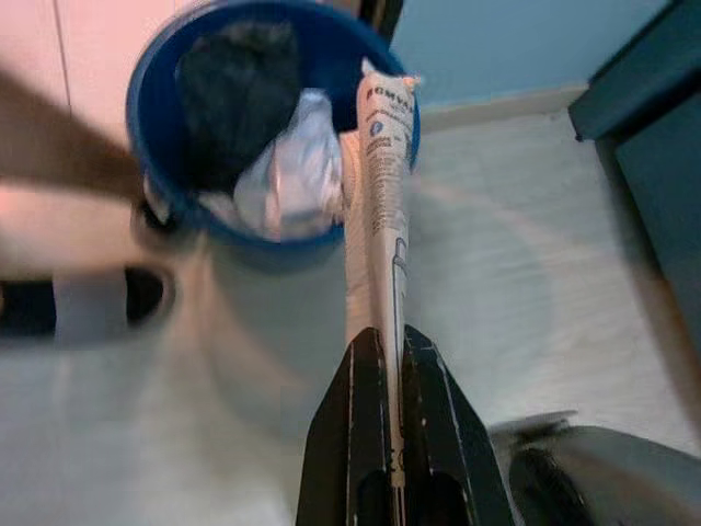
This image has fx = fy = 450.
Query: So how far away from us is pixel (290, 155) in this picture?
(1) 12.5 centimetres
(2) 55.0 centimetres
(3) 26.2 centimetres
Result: (2)
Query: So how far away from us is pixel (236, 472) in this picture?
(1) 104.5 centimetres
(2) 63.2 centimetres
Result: (2)
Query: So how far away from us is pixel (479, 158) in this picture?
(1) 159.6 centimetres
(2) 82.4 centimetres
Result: (2)
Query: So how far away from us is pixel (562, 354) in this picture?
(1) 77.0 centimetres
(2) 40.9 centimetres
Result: (1)
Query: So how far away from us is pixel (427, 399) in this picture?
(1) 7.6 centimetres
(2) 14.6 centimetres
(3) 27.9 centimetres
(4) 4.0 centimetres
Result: (1)
